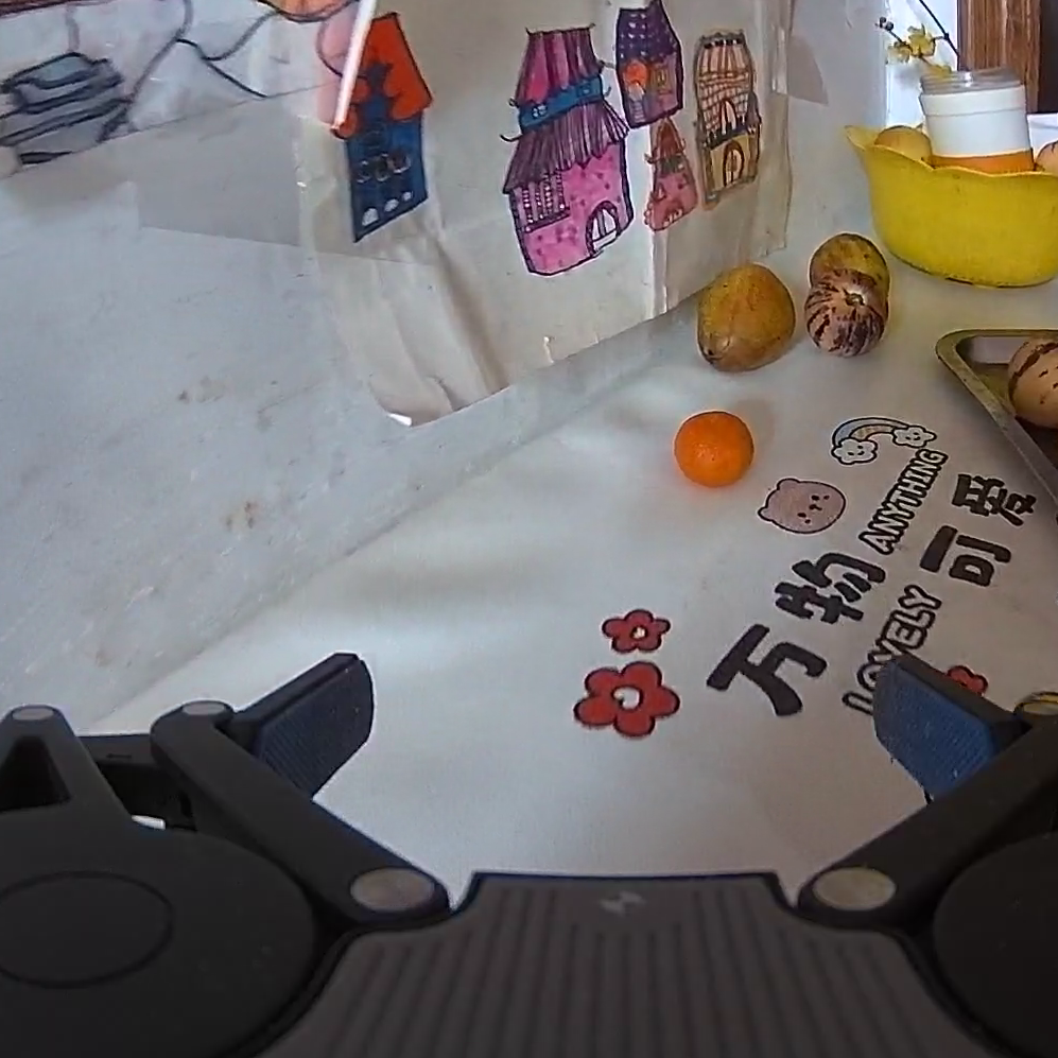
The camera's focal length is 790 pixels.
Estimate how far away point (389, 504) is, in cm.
31.6
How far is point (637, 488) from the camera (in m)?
0.335
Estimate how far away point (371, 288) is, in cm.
27.4
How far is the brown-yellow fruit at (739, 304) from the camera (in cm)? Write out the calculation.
Real size ≈ 5.7 cm
Opposite edges: (728, 269), (760, 367)
Apparent size = √((760 - 728)² + (367 - 269)²) = 103 px
Depth = focal length · real size / apparent size = 790 · 5.7 / 103 = 43.7 cm
